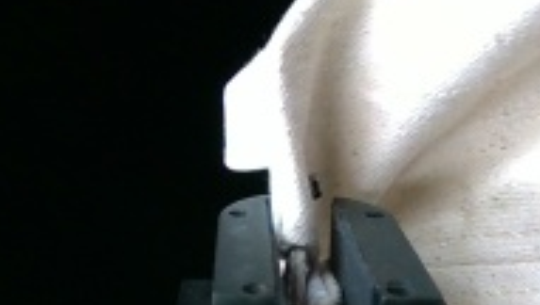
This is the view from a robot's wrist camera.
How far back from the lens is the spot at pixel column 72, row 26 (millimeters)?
Approx. 1141 millimeters
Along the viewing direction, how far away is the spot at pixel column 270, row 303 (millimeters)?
Approx. 84 millimeters
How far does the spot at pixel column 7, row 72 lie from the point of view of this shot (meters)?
Approx. 1.069 meters
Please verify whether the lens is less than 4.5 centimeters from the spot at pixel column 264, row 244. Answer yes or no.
No
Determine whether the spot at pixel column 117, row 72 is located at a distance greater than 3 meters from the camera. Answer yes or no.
No
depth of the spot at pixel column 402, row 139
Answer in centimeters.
Approx. 15.5 centimeters
